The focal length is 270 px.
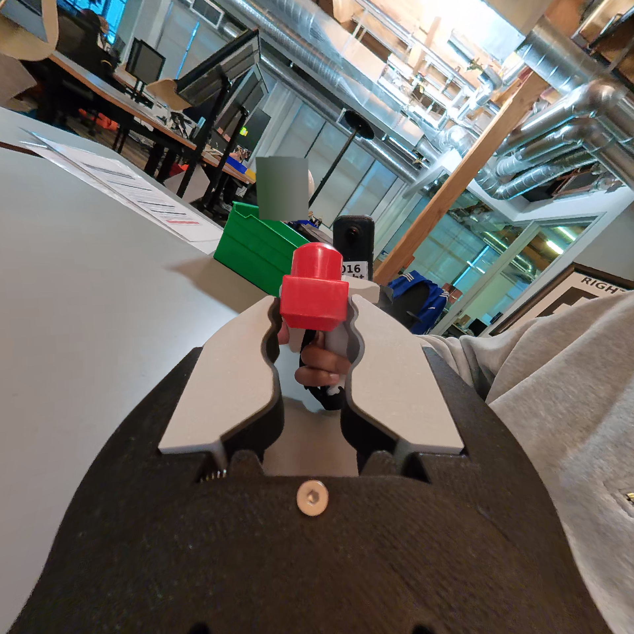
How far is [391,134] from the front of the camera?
188.65 inches

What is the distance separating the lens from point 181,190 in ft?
3.54

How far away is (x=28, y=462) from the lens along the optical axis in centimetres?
12.2

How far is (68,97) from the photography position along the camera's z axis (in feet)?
5.89

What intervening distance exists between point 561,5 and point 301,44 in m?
3.62

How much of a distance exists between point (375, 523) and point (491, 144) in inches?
130.36

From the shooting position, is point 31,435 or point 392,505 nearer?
point 392,505

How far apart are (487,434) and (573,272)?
3.243 feet

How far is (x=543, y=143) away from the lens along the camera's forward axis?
229.3 cm

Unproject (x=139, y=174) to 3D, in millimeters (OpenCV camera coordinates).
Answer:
(-410, -329, 615)

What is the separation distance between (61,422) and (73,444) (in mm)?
15

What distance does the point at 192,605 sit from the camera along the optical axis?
0.04m

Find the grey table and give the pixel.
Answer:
(86, 308)

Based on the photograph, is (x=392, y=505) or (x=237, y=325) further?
(x=237, y=325)

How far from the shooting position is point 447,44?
7.391ft

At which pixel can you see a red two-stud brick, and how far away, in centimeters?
(314, 298), 12.2 centimeters

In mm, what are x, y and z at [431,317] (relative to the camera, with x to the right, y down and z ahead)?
(1021, 7, 2366)

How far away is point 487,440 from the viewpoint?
63mm

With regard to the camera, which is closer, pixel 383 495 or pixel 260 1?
pixel 383 495

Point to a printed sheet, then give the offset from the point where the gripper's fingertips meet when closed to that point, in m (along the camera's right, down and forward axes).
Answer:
(137, 192), offset (-0.344, -0.230, 0.368)

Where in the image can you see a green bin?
(254,247)
